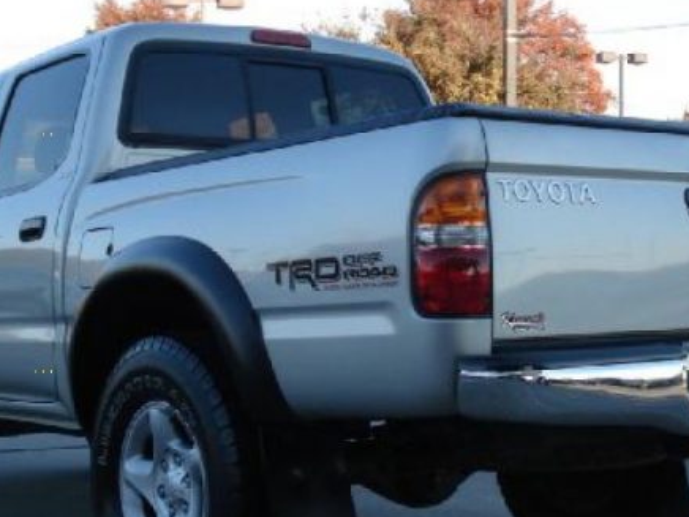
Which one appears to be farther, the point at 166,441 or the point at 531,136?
the point at 166,441

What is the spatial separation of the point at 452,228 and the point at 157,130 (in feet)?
6.85

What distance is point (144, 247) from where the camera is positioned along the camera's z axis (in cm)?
459

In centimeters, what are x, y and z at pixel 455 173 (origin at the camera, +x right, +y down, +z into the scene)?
(29, -22, 370)

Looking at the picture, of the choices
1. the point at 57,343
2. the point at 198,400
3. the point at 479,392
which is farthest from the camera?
the point at 57,343

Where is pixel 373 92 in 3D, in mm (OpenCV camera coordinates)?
(130, -736, 6245)

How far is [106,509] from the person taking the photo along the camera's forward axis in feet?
15.8

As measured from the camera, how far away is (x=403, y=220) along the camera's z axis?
12.2ft

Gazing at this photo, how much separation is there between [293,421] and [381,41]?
25.7 m

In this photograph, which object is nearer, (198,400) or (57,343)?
(198,400)

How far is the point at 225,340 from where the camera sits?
4220 millimetres

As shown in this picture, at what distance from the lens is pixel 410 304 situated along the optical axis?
3.71 m

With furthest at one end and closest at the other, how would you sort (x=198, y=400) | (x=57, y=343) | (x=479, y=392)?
(x=57, y=343), (x=198, y=400), (x=479, y=392)

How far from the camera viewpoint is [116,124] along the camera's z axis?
535 centimetres

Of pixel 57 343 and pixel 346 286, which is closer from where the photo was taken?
pixel 346 286

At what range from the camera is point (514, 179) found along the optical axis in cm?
379

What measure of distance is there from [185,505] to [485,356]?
1350 mm

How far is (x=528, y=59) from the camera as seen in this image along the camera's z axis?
28428mm

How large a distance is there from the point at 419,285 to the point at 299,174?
60cm

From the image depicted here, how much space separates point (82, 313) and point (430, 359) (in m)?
1.69

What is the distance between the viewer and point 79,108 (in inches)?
216

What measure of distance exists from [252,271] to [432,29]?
80.6ft

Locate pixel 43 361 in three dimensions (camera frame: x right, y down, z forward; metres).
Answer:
(-1.15, 0.39, 5.37)
